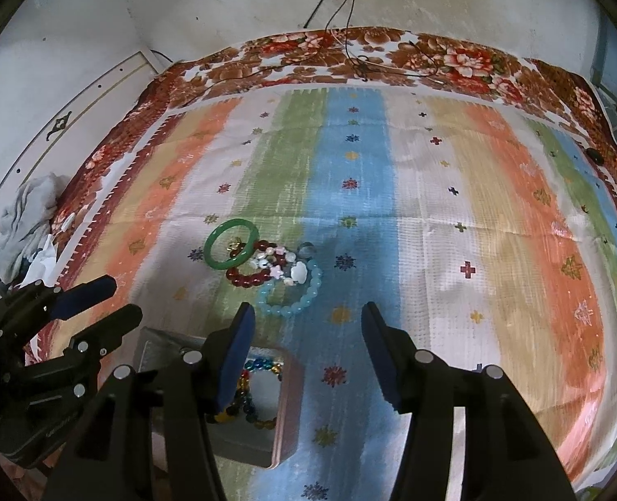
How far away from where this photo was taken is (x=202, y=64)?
2.427 ft

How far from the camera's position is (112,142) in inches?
23.24

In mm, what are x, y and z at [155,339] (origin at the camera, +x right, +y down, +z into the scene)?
(-145, 85, 196)

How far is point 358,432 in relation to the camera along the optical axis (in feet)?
0.558

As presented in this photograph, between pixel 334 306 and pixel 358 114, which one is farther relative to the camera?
pixel 358 114

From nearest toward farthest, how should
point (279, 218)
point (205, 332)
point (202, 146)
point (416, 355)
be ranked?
point (416, 355), point (205, 332), point (279, 218), point (202, 146)

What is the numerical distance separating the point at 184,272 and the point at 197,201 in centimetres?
12.5

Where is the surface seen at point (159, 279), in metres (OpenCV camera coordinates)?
(-0.196, 0.039, 0.289)

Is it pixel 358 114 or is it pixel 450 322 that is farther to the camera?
pixel 358 114

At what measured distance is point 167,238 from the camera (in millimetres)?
327

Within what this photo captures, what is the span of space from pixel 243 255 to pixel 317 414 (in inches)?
7.53

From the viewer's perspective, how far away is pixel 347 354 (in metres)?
0.216

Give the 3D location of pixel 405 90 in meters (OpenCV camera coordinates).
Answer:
(0.229, -0.377, 0.475)

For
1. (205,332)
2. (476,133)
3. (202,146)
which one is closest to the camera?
(205,332)

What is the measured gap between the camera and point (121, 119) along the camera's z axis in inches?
27.39

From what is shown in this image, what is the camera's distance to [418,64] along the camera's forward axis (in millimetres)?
550

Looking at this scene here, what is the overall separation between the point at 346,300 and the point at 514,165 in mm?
383

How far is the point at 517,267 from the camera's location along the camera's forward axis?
0.226m

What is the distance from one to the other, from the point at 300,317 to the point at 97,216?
50.0 centimetres

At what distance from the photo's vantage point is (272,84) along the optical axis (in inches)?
22.27

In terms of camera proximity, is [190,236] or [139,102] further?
[139,102]

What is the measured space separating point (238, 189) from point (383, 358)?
330 mm

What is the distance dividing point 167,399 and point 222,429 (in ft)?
0.619
